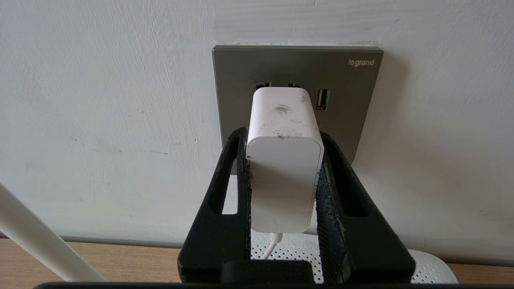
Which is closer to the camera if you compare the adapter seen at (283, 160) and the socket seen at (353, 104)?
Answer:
the adapter
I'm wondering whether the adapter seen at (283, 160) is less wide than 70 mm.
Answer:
yes
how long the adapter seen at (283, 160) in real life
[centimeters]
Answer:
about 7.2 cm
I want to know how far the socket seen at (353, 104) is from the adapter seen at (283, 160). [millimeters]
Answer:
about 63 mm
